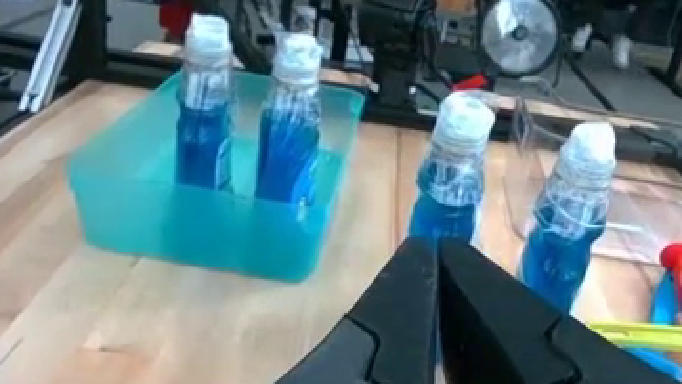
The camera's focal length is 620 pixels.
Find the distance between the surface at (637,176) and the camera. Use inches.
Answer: It's roughly 27.4 in from the lens.
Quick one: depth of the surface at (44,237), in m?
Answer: Approximately 0.467 m.
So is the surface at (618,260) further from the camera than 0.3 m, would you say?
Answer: Yes
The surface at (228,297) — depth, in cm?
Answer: Roughly 43.5 cm from the viewpoint.
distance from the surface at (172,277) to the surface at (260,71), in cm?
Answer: roughly 34.0 cm
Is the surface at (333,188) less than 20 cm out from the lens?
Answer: No
